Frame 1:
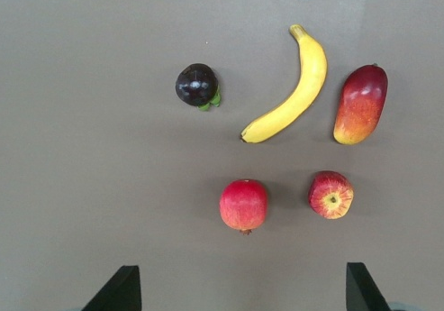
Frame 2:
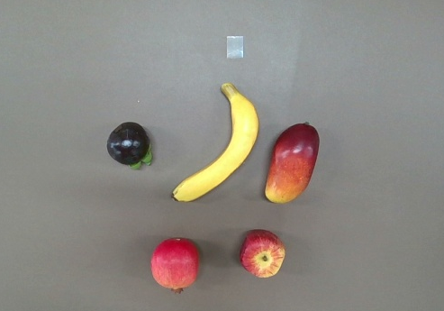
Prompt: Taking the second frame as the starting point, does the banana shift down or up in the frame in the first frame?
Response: up

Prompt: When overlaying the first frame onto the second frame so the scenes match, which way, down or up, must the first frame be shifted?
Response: down

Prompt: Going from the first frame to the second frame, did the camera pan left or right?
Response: right

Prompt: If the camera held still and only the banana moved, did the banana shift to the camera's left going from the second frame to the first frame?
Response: no

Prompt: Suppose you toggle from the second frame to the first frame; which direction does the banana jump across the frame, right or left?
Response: right

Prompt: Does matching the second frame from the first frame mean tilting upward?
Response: yes

